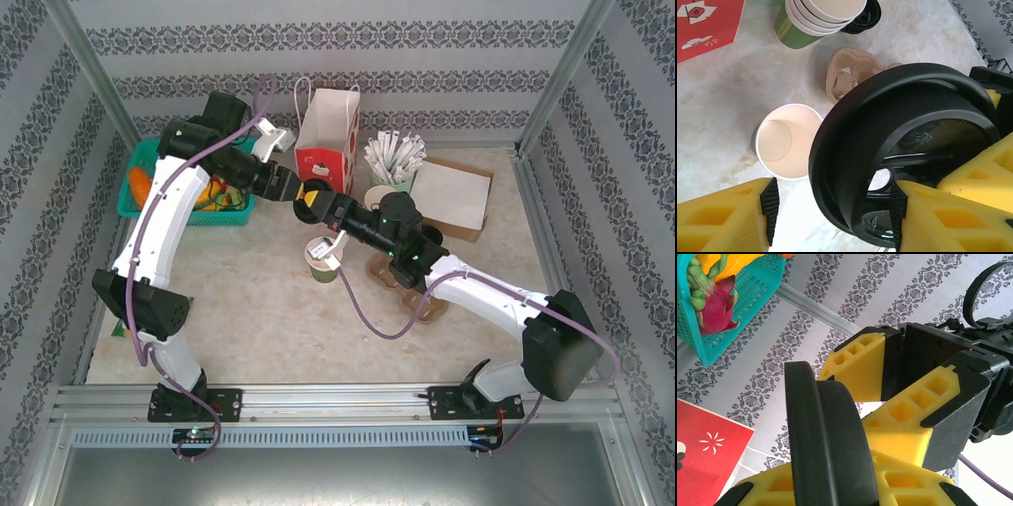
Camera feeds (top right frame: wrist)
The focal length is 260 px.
[request] The moulded brown pulp carrier @ <854, 70> is on the left or the right of the end effector?
[A] right
[B] left
[reply] A
